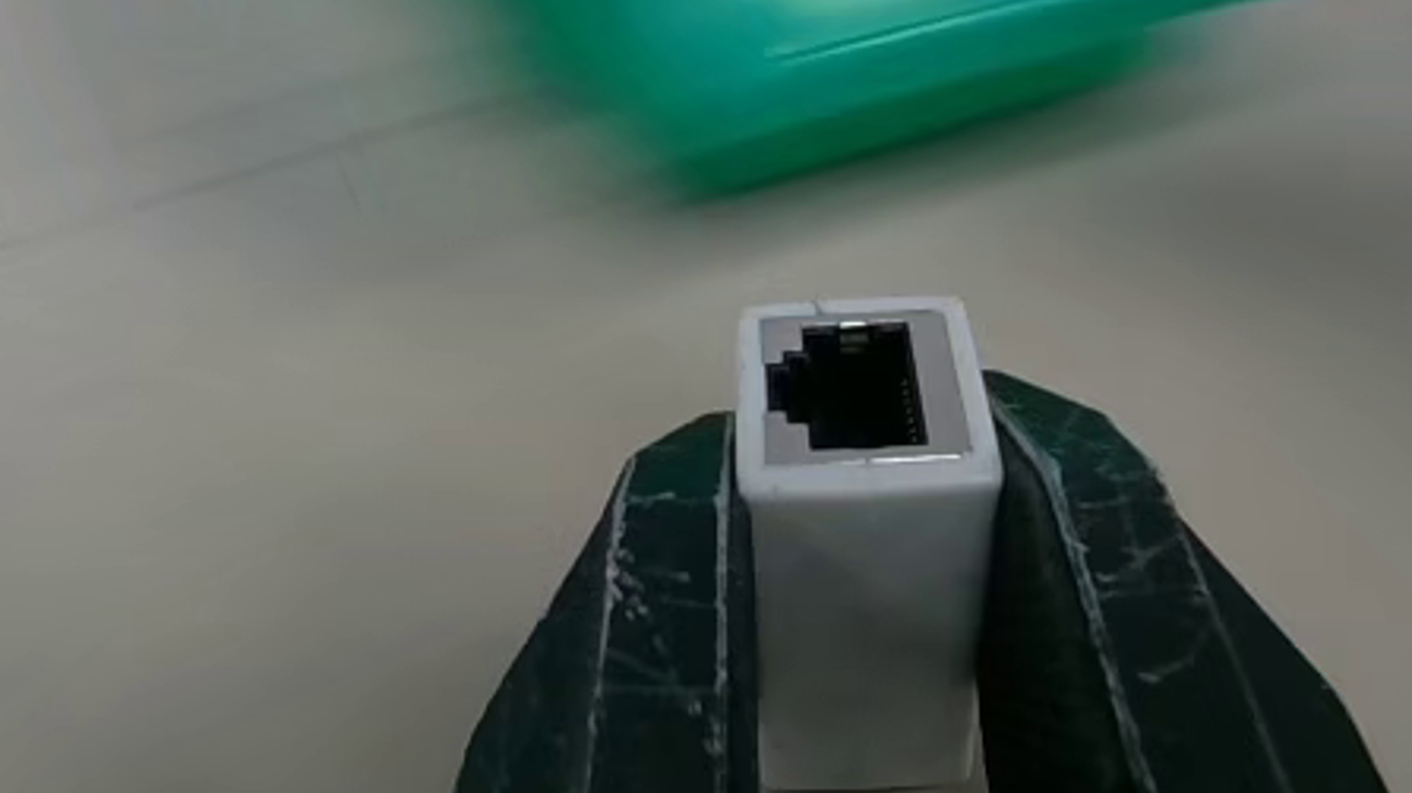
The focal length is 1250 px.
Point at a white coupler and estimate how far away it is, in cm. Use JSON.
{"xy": [863, 557], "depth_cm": 8.3}
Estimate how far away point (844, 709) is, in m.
0.09
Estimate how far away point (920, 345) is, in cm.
9.0
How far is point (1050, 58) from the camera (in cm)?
17.0
